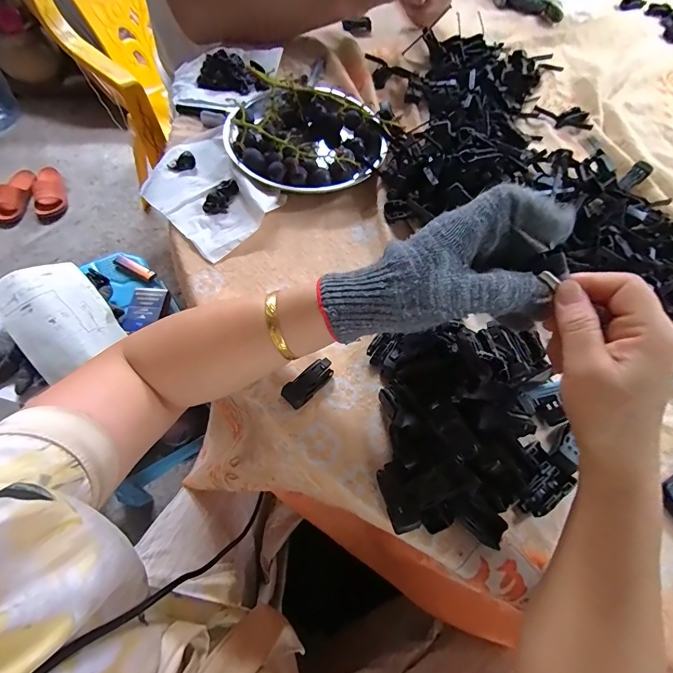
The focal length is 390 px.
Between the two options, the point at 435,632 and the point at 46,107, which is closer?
the point at 435,632

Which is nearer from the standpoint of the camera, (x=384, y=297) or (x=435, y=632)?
(x=384, y=297)

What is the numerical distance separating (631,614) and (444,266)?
22.1 centimetres

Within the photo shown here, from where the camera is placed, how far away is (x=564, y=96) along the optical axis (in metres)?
0.586

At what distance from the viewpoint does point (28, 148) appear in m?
1.800

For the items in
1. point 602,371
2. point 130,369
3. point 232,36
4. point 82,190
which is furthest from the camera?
point 82,190

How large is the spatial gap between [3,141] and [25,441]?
223.9 cm

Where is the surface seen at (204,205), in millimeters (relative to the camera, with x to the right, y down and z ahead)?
(-143, -142, 422)

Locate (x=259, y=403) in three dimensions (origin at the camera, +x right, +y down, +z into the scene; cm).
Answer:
(-6.6, 5.7, 33.1)

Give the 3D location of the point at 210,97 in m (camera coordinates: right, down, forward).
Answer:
(-0.170, -0.324, 0.526)

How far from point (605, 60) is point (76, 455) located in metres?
0.892

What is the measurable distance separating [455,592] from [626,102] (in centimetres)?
71.9

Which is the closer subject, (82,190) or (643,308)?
(643,308)

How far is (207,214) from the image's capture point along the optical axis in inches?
16.71

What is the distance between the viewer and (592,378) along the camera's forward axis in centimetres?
20.8

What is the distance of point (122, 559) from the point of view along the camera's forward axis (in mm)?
236

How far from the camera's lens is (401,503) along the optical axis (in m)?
0.282

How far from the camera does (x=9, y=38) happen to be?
1.702 metres

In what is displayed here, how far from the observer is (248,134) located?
45.0cm

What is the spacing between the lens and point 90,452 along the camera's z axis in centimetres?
24.2

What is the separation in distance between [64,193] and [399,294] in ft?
5.893

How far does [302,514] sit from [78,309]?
0.470 m

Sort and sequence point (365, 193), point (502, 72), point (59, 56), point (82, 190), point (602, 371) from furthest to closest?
point (59, 56) → point (82, 190) → point (502, 72) → point (365, 193) → point (602, 371)
